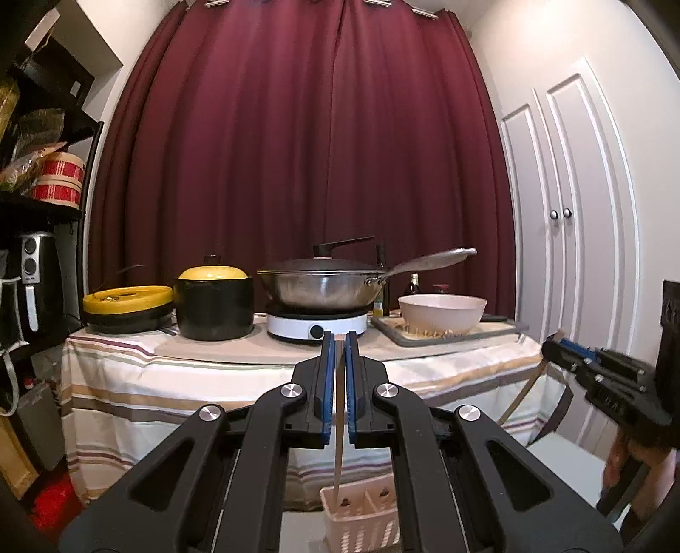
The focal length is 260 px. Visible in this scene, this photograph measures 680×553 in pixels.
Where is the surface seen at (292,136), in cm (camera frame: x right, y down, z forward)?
(-18.8, -54.9, 92.4)

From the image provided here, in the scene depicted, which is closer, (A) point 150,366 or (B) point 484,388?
(A) point 150,366

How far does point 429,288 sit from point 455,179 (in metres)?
0.487

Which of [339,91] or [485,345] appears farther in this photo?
[339,91]

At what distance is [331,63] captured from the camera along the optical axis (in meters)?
0.840

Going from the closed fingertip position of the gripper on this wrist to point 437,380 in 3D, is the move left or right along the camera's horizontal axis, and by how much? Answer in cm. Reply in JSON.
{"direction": "right", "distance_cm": 19.0}

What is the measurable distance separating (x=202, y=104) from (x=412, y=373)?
1174 millimetres

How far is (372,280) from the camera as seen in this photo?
55.1cm

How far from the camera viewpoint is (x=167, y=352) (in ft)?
1.492

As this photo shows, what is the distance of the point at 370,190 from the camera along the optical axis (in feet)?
3.139

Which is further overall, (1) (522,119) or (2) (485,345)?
(1) (522,119)

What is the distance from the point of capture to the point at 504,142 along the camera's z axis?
3.213ft

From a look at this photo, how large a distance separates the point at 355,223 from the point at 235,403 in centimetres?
75.2

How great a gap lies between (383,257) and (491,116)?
2.792 ft

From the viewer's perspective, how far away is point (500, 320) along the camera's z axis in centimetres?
68.2

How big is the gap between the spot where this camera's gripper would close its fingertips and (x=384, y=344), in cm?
47.3

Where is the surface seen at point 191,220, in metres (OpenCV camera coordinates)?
(-0.551, -0.204, 0.849)

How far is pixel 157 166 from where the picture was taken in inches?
31.15

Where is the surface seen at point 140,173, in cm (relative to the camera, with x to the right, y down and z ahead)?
(-78.9, -39.9, 75.4)

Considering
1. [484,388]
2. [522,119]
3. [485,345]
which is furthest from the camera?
[522,119]

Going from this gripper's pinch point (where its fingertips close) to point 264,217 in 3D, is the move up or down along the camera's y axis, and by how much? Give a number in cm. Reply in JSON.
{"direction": "up", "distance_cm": 24.4}

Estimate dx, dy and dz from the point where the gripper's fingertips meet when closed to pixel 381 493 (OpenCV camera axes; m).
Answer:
(0.061, 0.284, 0.150)

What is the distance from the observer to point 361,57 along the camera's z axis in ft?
2.847

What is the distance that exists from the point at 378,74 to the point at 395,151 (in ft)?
1.300

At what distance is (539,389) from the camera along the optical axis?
0.470 meters

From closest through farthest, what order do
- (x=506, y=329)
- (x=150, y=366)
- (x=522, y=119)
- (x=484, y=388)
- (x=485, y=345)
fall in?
(x=150, y=366) → (x=484, y=388) → (x=485, y=345) → (x=506, y=329) → (x=522, y=119)

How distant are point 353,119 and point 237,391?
3.235 feet
